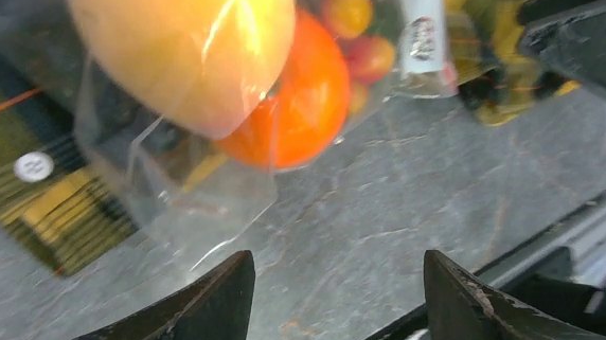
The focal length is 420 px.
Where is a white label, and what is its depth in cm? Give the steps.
Pixel: (34, 165)
Endpoints: (28, 153), (37, 180)
Size in the image = √((37 − 28)² + (180 − 153)²) = 28 px
Physical size ≈ 1.2 cm
Distance from the camera = focal length × physical size ÷ size in the image = 420 × 1.2 ÷ 28 = 18.0 cm
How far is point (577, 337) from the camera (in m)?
0.076
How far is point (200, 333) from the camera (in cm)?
9.3
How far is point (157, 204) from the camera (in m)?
0.221
